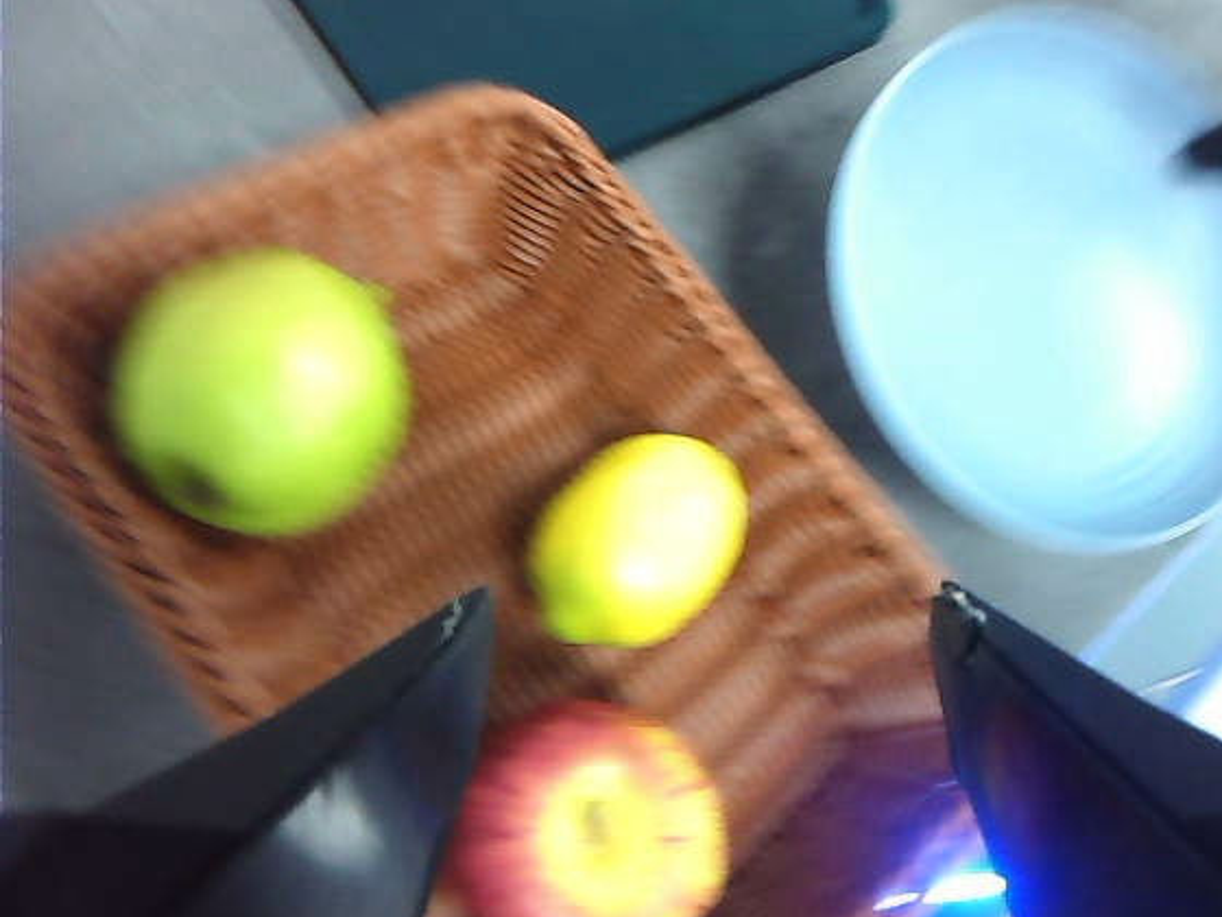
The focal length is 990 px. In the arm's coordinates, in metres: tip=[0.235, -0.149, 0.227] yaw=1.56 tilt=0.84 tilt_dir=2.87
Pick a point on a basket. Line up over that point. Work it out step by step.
Basket: pixel (505, 221)
Where the gripper would land: (566, 753)
Offset right in the image ~ -0.028 m
Offset up in the image ~ 0.193 m
Image right, in the arm's axes = (cos(yaw), sin(yaw)) = (cos(1.56), sin(1.56)) = (0.011, 1.000)
Image up, in the arm's axes = (-sin(yaw), cos(yaw)) = (-1.000, 0.011)
Move = offset right * image right + offset up * image up = -0.028 * (0.011, 1.000) + 0.193 * (-1.000, 0.011) = (-0.193, -0.026) m
Target = tip + move = (0.235, -0.149) + (-0.193, -0.026) = (0.042, -0.175) m
Distance to move = sqrt((-0.193)**2 + (-0.026)**2) = 0.195 m
Lined up to begin with (within 0.02 m)? 0.195 >= 0.02, so no
